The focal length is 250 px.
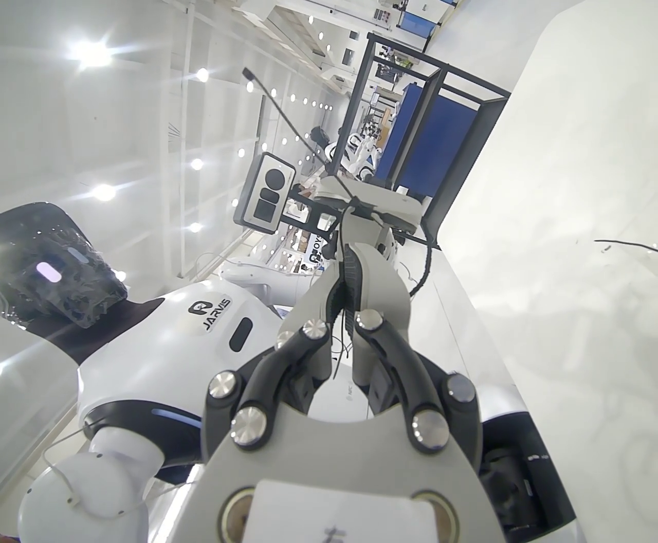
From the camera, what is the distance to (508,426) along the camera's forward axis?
0.699 meters

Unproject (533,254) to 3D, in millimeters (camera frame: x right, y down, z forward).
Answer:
(325, -15, 376)

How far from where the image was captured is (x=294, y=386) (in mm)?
76

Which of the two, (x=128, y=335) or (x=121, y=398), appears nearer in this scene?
(x=121, y=398)

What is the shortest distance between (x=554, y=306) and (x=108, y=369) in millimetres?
629

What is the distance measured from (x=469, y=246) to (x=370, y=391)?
0.566 meters

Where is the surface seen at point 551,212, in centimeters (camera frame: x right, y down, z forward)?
(34.7, -7.9, 36.5)

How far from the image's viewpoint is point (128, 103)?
3006mm

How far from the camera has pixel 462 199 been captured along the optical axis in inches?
25.94

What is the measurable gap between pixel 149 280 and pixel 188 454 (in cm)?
513.2

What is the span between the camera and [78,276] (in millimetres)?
371

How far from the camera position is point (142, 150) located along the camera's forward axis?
11.331 ft

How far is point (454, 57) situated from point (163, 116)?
426.0 centimetres

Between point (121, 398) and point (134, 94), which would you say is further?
point (134, 94)

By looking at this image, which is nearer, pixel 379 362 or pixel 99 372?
pixel 379 362

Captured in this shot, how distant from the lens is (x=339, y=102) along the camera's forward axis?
5924 millimetres

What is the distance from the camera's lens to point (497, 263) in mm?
448

